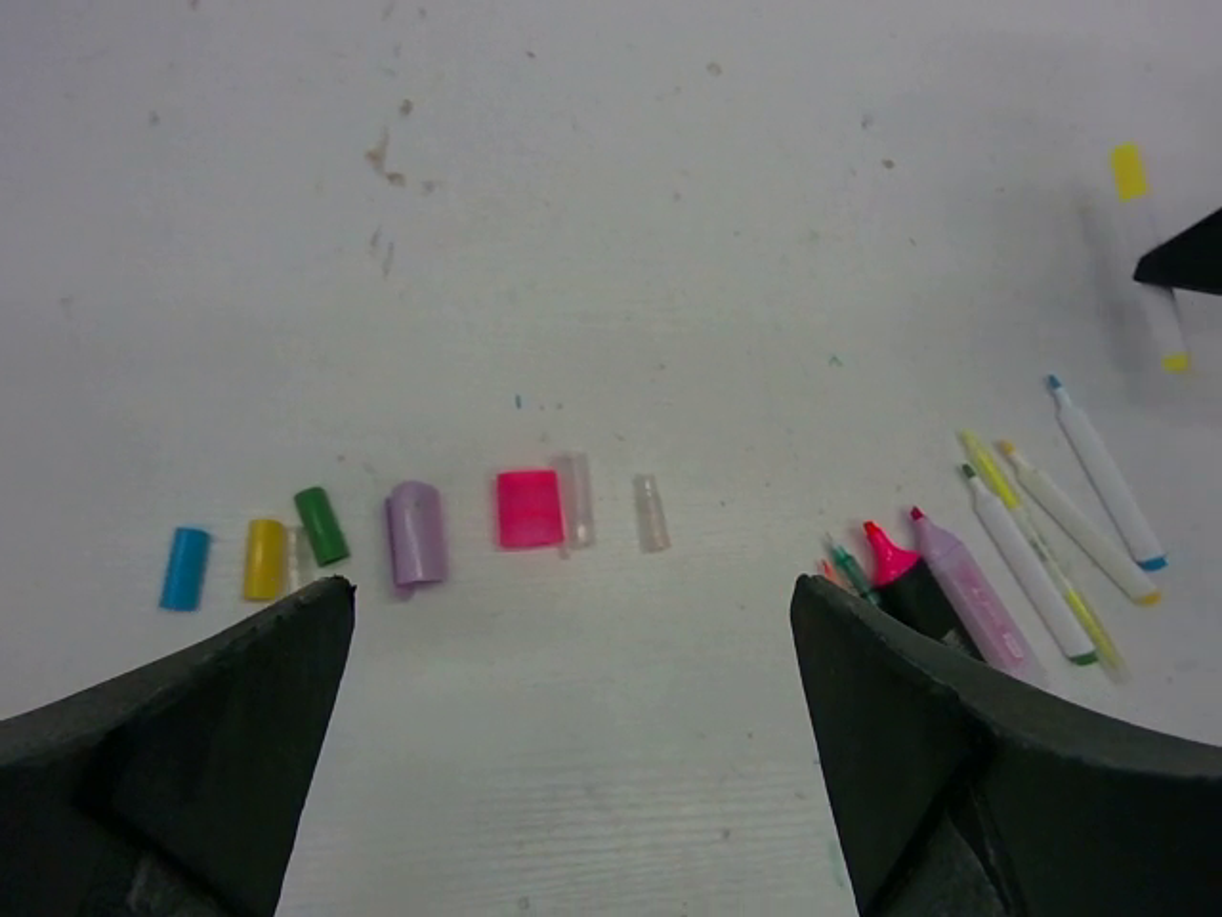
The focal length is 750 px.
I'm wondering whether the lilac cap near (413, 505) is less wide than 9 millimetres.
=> nope
